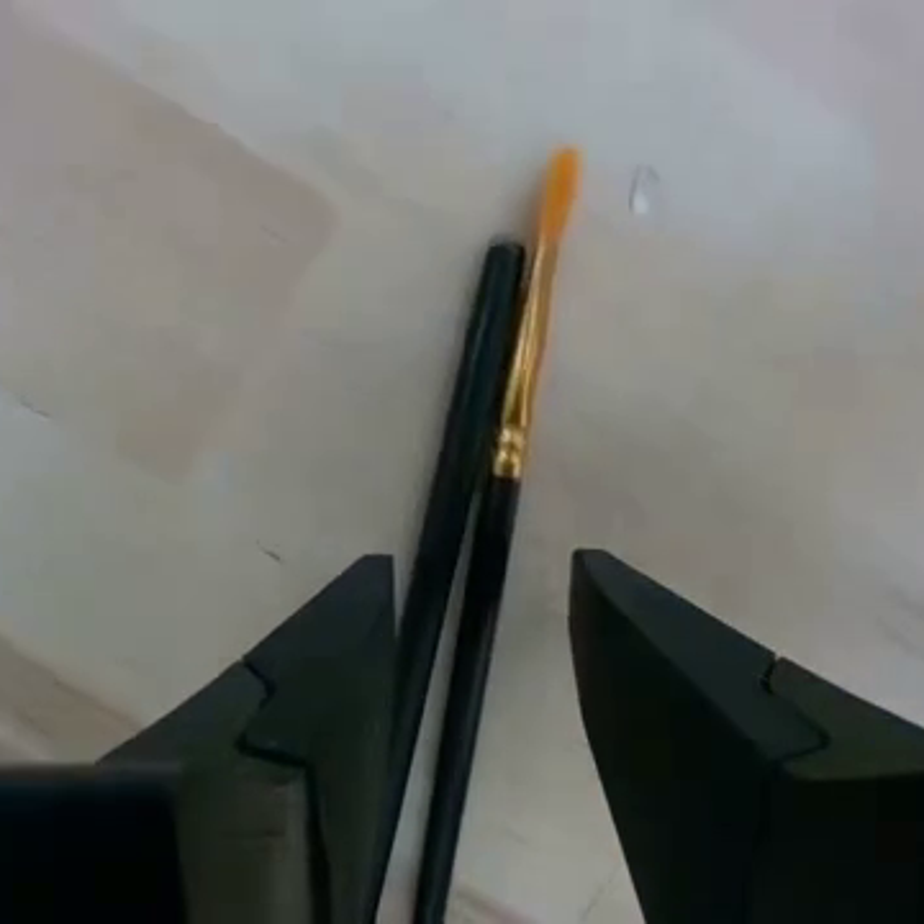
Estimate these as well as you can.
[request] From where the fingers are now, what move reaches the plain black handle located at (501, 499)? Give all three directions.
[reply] 0 cm right, 1 cm up, 1 cm forward
